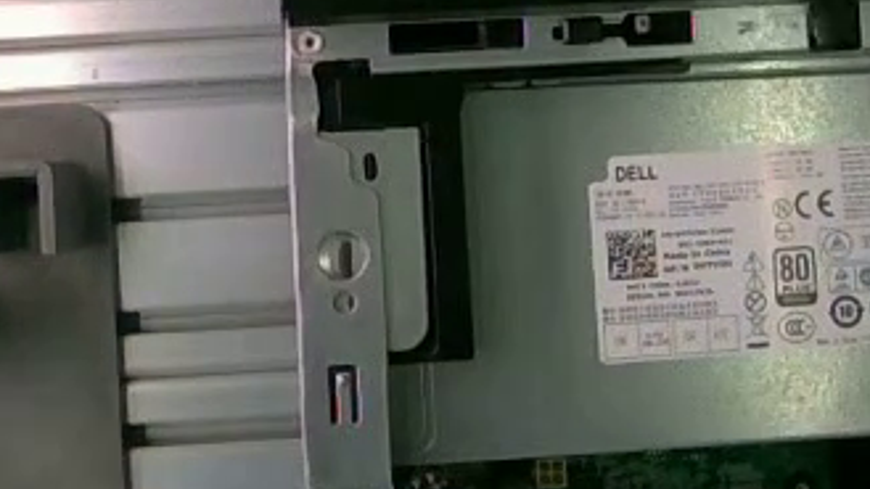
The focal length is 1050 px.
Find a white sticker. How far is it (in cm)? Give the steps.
Position in the image: (739, 252)
Endpoints: (768, 149), (782, 349)
Size in the image = √((782 − 768)² + (349 − 149)²) = 200 px
Actual size ≈ 4.2 cm
Depth = focal length × actual size / size in the image = 1050 × 4.2 / 200 = 22.1 cm
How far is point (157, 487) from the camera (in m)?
0.366
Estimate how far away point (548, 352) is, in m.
0.214
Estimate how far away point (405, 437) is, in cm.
21.2
